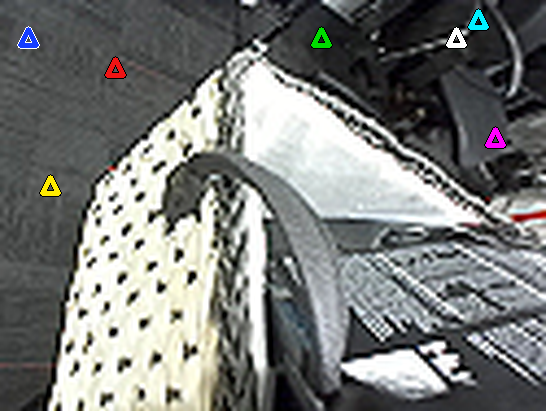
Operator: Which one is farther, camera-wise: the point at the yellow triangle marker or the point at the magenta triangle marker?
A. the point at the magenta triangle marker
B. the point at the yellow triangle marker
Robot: A
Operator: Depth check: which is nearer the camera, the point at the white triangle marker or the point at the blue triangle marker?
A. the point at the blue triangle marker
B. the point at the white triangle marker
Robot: A
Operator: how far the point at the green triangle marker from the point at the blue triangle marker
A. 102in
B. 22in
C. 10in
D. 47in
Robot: D
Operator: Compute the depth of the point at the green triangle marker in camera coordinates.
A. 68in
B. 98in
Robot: A
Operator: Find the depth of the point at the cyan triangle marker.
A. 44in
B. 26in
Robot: A
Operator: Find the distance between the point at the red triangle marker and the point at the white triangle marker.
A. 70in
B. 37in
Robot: B
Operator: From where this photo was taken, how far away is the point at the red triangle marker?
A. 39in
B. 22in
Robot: A
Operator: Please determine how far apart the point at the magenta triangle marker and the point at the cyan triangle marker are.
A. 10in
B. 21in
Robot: B
